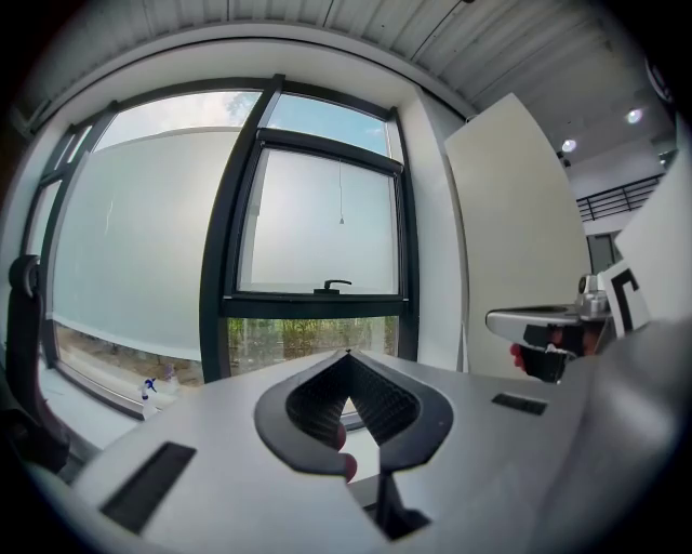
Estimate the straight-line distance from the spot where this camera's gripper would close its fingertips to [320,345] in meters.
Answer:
0.723

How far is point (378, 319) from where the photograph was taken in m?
0.894

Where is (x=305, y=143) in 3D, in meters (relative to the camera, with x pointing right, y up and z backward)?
(-0.206, 0.660, -0.674)

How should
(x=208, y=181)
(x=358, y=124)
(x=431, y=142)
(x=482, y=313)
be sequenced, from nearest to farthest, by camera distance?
(x=482, y=313), (x=208, y=181), (x=431, y=142), (x=358, y=124)

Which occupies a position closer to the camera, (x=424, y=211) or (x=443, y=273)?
(x=443, y=273)

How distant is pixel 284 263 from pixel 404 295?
23.64 inches

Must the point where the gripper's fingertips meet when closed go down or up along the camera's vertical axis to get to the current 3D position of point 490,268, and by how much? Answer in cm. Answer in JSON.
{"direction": "up", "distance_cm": 7.4}

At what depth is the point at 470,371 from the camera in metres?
0.465

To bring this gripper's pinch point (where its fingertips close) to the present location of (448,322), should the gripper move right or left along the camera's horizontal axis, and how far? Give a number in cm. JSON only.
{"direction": "right", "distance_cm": 42.4}

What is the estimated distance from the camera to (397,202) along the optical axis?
2.868 ft

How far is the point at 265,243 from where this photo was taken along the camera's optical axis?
26.42 inches

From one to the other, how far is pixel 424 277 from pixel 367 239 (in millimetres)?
355

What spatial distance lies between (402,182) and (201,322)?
1.208 m

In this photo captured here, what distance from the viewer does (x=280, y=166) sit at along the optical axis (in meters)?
0.722

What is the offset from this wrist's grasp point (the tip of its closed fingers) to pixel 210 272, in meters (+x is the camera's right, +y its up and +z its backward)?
(-0.504, 0.064, -0.383)

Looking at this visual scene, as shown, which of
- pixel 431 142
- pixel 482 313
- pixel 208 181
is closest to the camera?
pixel 482 313

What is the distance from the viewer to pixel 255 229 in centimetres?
66.0

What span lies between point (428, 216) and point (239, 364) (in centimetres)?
115.6

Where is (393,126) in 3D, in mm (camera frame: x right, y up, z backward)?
(355, 1145, -968)

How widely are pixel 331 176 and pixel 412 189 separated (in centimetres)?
47.6

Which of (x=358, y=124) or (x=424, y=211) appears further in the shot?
(x=358, y=124)

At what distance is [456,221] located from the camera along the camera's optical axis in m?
0.597

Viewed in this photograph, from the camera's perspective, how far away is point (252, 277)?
0.643 metres

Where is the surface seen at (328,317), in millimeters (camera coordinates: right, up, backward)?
(-79, -180, -676)

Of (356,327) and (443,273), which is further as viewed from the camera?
(356,327)

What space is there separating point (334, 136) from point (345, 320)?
1.116 m

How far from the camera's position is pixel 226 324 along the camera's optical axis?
56.7 centimetres
